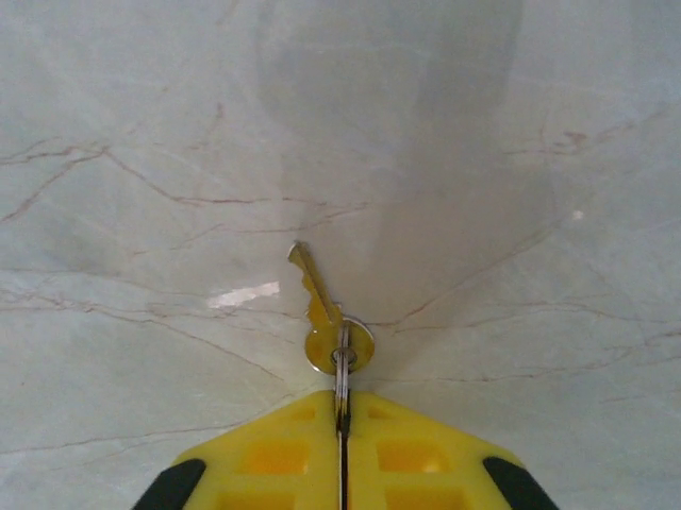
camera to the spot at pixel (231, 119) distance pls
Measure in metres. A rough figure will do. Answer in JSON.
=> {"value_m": 0.07}
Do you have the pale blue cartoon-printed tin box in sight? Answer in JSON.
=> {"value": false}
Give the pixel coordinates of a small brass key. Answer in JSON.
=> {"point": [316, 303]}
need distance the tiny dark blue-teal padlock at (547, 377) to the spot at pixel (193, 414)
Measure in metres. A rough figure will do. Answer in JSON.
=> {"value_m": null}
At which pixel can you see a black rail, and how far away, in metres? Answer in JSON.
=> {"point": null, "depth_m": null}
